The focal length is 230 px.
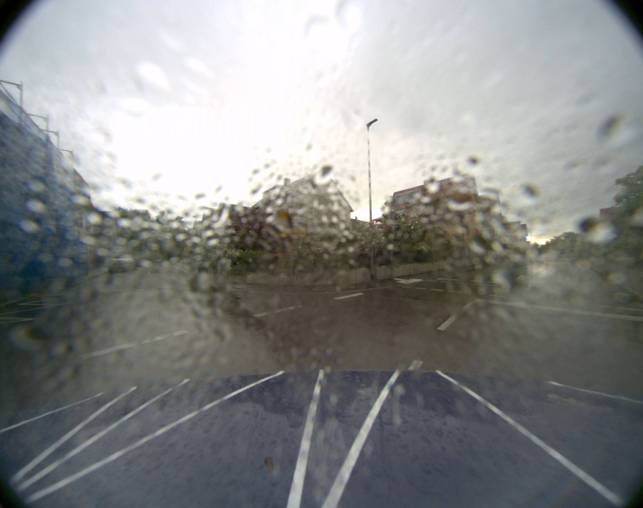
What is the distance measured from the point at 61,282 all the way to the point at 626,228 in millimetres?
53598

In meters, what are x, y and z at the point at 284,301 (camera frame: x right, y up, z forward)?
(-1.43, -1.66, 8.44)

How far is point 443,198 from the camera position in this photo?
25699 mm

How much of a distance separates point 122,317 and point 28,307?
4.44m

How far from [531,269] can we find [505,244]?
73.4 feet

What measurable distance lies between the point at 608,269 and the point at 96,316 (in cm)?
3072

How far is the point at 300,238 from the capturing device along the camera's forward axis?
10.2 meters

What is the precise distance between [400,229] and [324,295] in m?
6.67

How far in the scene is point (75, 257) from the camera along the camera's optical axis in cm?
1299

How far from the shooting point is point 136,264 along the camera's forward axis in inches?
948

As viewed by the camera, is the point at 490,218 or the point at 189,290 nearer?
the point at 189,290

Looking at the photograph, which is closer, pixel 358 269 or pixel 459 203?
pixel 358 269

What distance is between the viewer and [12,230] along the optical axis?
7750 mm

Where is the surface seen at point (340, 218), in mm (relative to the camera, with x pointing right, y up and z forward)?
(2035, 4391, 26352)

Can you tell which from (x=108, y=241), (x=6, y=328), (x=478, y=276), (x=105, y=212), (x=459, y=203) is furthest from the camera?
(x=105, y=212)

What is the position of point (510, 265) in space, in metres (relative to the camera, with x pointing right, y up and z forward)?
(36.29, -1.68, 43.66)

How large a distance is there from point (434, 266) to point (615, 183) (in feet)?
113

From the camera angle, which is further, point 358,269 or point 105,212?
point 105,212

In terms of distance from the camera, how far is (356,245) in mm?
11362

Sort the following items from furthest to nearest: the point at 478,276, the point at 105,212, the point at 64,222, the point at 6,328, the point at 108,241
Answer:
the point at 105,212 → the point at 108,241 → the point at 478,276 → the point at 64,222 → the point at 6,328

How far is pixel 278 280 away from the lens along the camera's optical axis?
10.6 metres

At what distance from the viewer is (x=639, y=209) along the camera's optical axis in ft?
89.5

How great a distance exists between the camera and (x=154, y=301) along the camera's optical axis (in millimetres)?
8301
